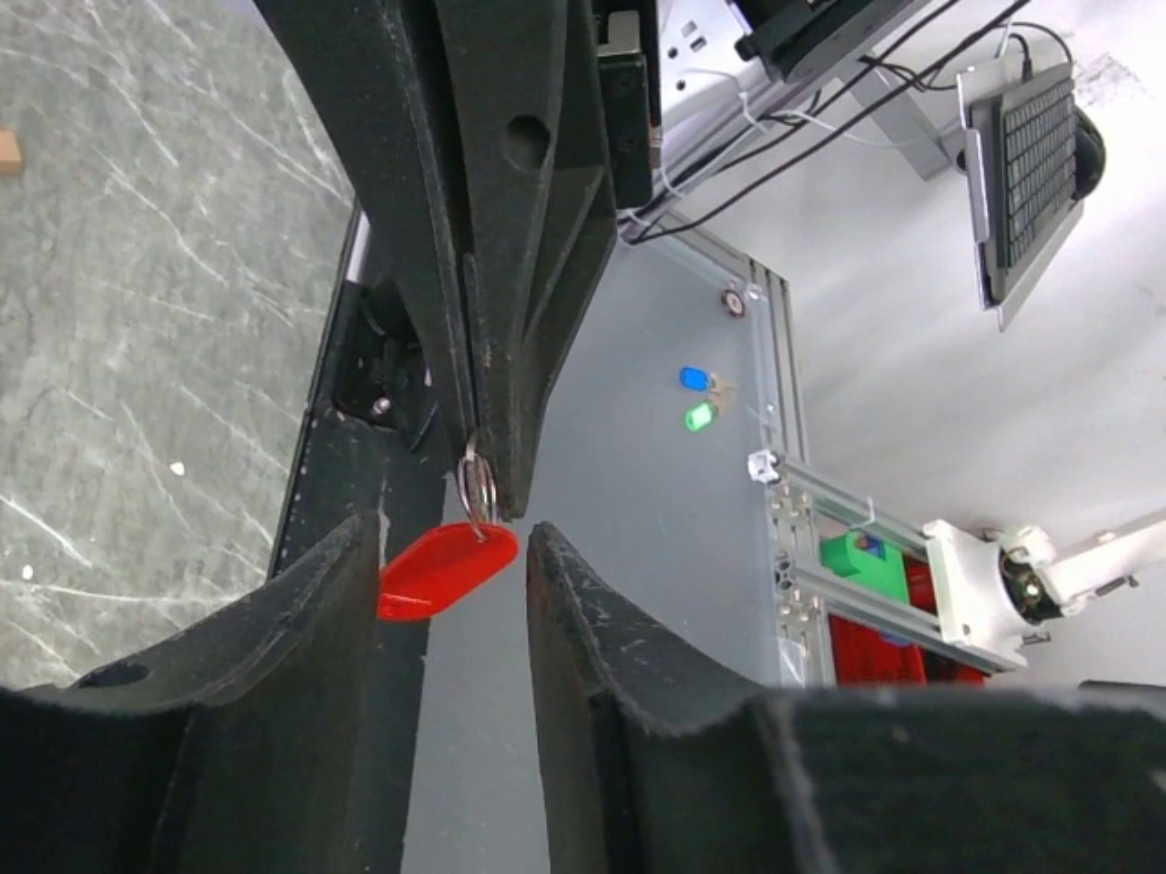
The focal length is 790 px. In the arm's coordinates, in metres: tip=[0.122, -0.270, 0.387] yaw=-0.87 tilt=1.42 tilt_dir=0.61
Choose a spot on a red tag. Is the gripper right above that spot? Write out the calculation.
Red tag: pixel (445, 563)
Going straight down, the gripper lands at: (117, 750)
Error right in the picture ≈ 0.009 m
Error up in the picture ≈ 0.001 m
Picture right, in the arm's axes = (cos(yaw), sin(yaw)) = (cos(-0.87), sin(-0.87)) = (0.645, -0.764)
Picture up, in the arm's axes = (-sin(yaw), cos(yaw)) = (0.764, 0.645)
Move = error right × picture right + error up × picture up = 0.009 × (0.645, -0.764) + 0.001 × (0.764, 0.645) = (0.007, -0.006) m
Target = tip + move = (0.122, -0.270) + (0.007, -0.006) = (0.129, -0.276) m
Length of the move = √(0.007² + (-0.006)²) = 0.009 m
Lined up (within 0.02 m)? 0.009 < 0.02, so yes
